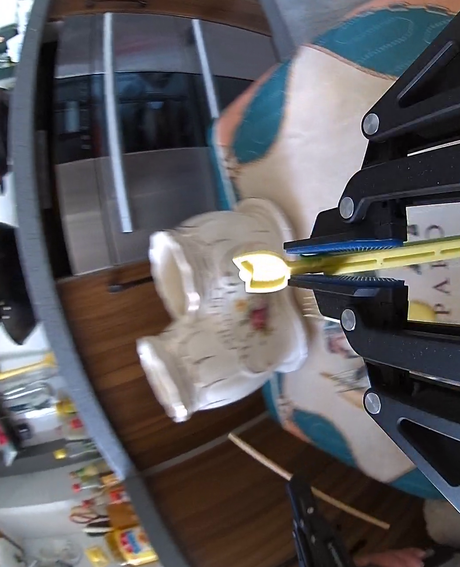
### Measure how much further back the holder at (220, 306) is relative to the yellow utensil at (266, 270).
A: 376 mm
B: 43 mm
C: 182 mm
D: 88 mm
D: 88 mm

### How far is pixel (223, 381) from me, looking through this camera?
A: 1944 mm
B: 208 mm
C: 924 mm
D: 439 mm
B: 208 mm

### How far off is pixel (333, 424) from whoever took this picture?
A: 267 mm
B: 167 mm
A: 267 mm

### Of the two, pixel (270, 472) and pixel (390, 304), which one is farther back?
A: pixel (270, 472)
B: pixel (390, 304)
A: pixel (270, 472)

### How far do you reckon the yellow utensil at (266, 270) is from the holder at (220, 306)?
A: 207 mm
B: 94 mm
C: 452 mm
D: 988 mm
B: 94 mm

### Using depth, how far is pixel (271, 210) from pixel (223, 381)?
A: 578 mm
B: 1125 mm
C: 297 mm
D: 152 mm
D: 152 mm

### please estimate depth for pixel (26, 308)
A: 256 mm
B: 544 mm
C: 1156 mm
B: 544 mm

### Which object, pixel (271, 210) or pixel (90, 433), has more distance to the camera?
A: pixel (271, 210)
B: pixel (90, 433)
B: pixel (90, 433)

